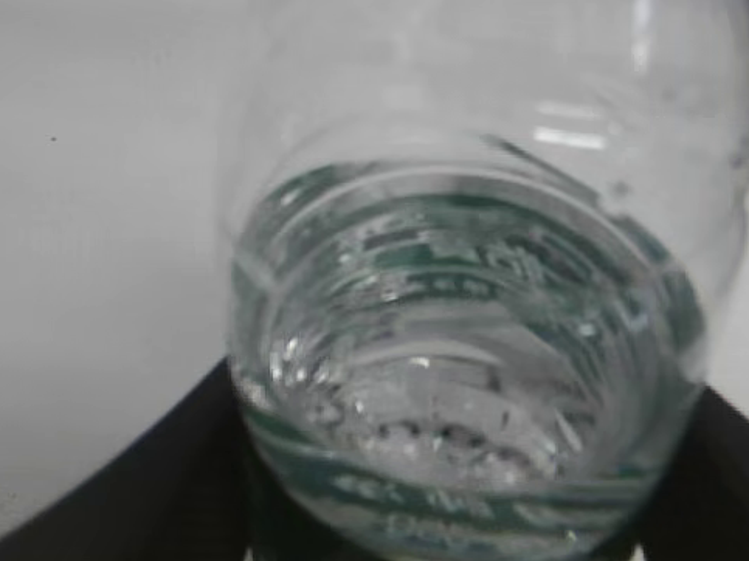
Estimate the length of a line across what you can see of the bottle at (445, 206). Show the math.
Real size ~ 18.5 cm
Edge pixels: (220, 206), (743, 206)
Size in pixels = 743 - 220 = 523 px
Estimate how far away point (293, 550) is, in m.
0.086
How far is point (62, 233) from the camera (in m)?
0.234
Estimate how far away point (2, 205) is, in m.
0.242
